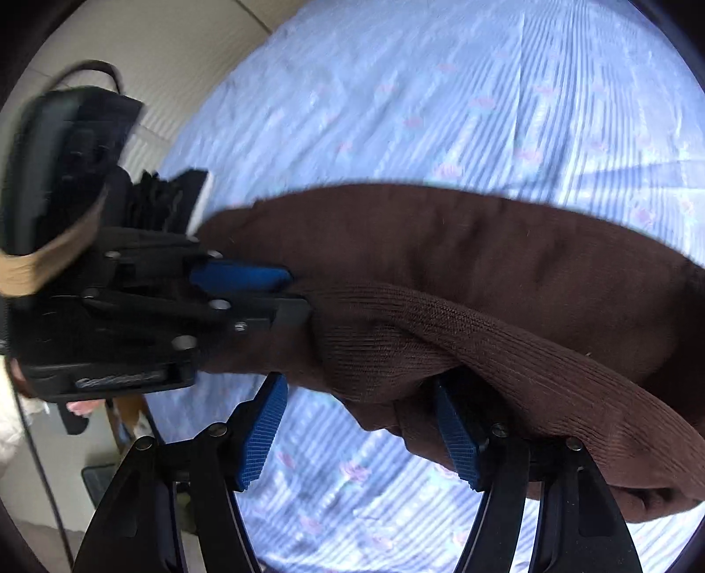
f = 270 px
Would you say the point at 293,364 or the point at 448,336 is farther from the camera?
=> the point at 293,364
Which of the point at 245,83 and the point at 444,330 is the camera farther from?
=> the point at 245,83
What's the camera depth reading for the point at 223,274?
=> approximately 5.5 in
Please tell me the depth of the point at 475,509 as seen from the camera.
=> approximately 5.2 in
